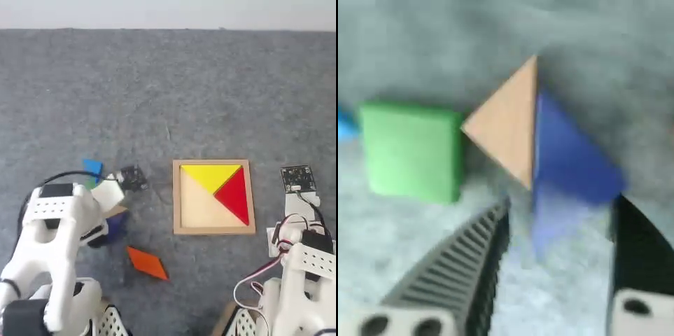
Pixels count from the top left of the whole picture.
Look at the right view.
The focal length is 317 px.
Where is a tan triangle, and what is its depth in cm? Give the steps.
Pixel: (507, 129)
Opposite edges: (466, 119), (534, 123)
Apparent size = √((534 − 466)² + (123 − 119)²) = 68 px
True size ≈ 2.3 cm
Depth = focal length × true size ÷ apparent size = 317 × 2.3 ÷ 68 = 10.7 cm
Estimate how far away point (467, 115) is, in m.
0.114
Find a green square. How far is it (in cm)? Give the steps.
Pixel: (410, 150)
Opposite edges: (409, 195), (412, 102)
Apparent size = √((412 − 409)² + (195 − 102)²) = 93 px
True size ≈ 3.3 cm
Depth = focal length × true size ÷ apparent size = 317 × 3.3 ÷ 93 = 11.2 cm
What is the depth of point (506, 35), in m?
0.101
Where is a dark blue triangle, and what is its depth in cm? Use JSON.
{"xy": [568, 158], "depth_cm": 11.3}
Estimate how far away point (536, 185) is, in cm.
11.7
